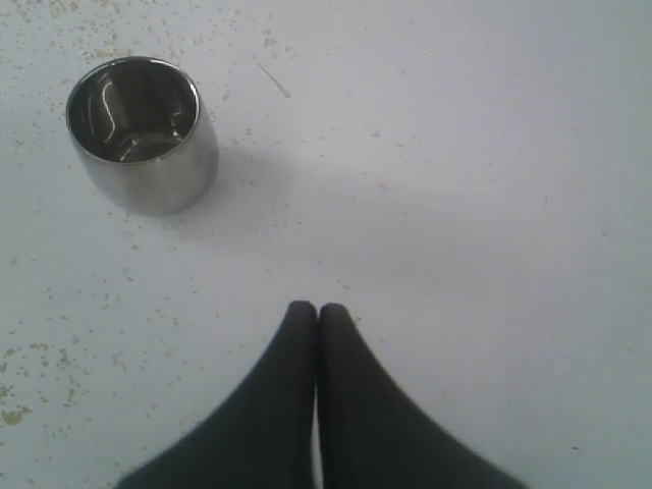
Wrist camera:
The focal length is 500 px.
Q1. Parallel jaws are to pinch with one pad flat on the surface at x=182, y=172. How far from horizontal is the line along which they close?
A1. Around 1°.

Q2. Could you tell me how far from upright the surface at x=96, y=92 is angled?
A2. Around 15°.

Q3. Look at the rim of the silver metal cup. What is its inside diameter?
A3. Around 6.7 cm.

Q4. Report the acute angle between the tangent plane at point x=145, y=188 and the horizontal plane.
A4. Around 90°.

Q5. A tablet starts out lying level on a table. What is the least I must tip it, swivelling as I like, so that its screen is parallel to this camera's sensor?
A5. Around 23°.

